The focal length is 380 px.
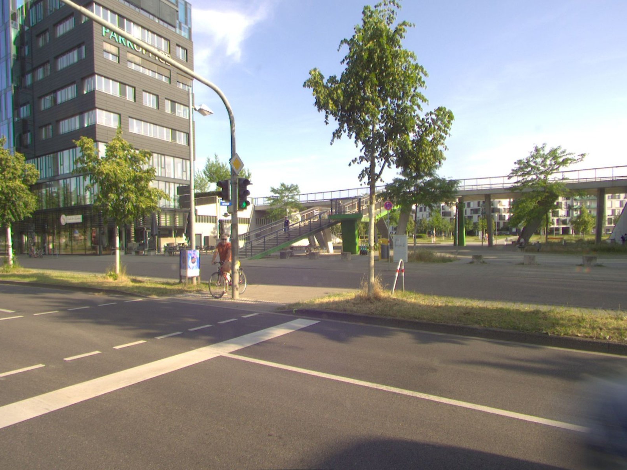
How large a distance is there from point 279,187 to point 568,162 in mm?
30256

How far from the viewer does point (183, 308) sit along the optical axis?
350 inches

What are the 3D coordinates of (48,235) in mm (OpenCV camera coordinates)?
(-30180, 118, 42163)

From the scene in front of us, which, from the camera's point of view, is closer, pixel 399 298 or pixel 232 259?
pixel 399 298

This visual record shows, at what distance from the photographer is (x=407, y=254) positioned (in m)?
22.5

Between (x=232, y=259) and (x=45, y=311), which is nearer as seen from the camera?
(x=45, y=311)

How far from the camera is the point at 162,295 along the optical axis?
10.7 meters

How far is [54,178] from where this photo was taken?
41106 mm

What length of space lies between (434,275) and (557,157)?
937 inches

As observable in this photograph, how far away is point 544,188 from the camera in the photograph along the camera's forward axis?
34869mm

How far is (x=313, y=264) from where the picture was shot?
72.5ft

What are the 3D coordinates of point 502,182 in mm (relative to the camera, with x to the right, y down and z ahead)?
(19697, -5217, 41444)

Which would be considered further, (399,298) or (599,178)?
(599,178)

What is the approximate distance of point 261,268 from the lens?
21031 mm

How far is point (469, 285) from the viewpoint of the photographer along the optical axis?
13783 mm

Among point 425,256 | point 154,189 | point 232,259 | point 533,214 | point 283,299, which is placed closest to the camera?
point 283,299

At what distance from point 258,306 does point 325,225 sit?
81.6 feet

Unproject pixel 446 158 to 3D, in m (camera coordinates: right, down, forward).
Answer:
(3.05, -1.70, 9.06)

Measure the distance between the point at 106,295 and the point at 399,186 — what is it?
1790 cm

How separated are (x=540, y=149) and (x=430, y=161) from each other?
102 feet

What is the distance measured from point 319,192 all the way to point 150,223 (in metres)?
22.0

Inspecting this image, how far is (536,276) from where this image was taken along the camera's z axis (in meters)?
15.6

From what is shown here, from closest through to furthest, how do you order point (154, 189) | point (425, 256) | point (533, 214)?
point (154, 189), point (425, 256), point (533, 214)
